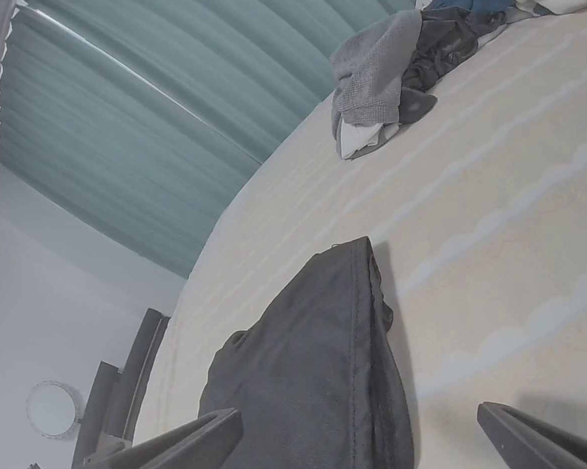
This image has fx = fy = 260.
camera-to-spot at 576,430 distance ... 4 cm.
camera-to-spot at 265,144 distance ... 173 cm.
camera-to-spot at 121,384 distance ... 185 cm.
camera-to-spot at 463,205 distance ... 17 cm.
